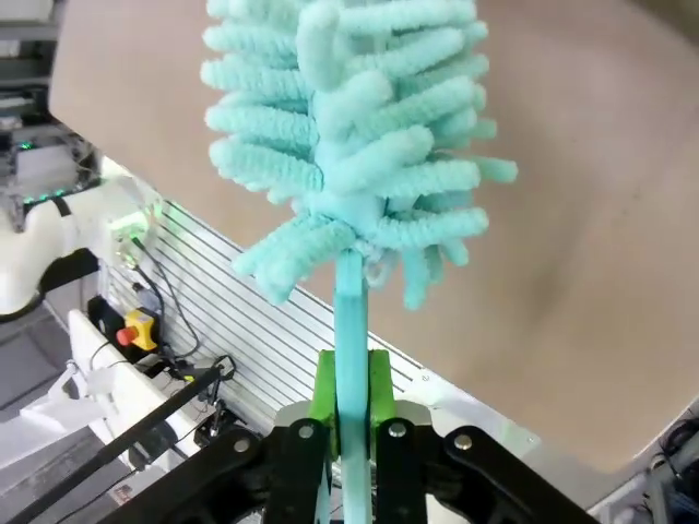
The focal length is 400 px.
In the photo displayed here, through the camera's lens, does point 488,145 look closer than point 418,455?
No

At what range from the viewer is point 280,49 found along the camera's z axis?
4.17 inches

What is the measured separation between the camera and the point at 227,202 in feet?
1.596

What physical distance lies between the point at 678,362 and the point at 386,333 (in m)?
0.344

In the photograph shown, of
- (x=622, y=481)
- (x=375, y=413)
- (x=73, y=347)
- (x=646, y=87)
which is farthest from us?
(x=622, y=481)

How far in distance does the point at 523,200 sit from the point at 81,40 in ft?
2.559

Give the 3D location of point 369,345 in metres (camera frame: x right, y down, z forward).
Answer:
(0.033, 0.122, 0.635)

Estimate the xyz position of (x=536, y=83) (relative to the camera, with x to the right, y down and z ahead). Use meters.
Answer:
(0.169, -0.169, 0.301)

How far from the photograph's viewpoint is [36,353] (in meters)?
2.936

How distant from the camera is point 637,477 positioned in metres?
1.235

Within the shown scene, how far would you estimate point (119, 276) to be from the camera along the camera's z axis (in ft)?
2.901

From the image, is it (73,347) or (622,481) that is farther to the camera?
(622,481)

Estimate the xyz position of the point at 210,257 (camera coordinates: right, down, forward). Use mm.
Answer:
(-268, -26, 730)

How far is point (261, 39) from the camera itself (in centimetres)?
10.4

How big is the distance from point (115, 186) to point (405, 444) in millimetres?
854

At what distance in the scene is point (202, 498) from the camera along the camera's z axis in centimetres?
8.2

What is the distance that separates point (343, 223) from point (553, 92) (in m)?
0.296

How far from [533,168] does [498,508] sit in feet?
1.051

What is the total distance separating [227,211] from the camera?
49.2 centimetres

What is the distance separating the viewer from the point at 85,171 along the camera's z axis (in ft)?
6.589

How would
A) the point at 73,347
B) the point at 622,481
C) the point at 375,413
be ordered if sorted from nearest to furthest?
1. the point at 375,413
2. the point at 73,347
3. the point at 622,481

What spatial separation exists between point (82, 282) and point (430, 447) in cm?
318.6

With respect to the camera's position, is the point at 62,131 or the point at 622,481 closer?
the point at 622,481
